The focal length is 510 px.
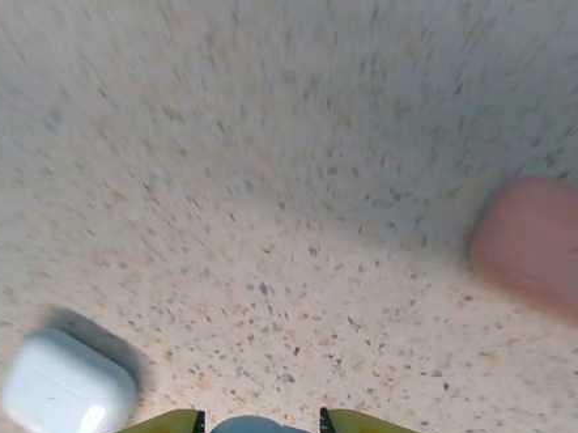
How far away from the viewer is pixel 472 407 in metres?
0.20

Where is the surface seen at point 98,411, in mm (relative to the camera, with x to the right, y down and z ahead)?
(-79, 81, 203)

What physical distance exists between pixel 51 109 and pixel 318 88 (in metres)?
0.13

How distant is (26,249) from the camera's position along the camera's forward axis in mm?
242

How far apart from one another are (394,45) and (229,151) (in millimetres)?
83

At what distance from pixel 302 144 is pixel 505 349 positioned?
4.53 inches

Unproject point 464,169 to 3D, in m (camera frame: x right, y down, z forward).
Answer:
(0.070, -0.019, 0.210)

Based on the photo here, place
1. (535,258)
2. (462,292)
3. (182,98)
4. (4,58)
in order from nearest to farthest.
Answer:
(535,258) → (462,292) → (182,98) → (4,58)

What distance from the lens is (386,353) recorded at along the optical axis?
0.20 meters

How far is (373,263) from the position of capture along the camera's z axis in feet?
0.69

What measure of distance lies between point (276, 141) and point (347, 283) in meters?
0.07

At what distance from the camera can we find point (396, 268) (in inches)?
8.21

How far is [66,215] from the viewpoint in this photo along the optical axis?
240 mm

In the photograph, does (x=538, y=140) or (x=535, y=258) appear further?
(x=538, y=140)

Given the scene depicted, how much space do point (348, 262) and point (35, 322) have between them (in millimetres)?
150

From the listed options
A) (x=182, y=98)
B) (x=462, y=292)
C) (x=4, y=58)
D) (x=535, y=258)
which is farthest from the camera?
(x=4, y=58)

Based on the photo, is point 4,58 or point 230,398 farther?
point 4,58

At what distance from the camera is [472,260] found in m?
0.19

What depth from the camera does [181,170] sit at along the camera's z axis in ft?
0.76

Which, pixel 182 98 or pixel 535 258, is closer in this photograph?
pixel 535 258

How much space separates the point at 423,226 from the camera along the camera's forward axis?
209 millimetres

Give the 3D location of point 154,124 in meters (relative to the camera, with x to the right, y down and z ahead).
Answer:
(-0.063, -0.043, 0.239)

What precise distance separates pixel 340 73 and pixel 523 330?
0.13m
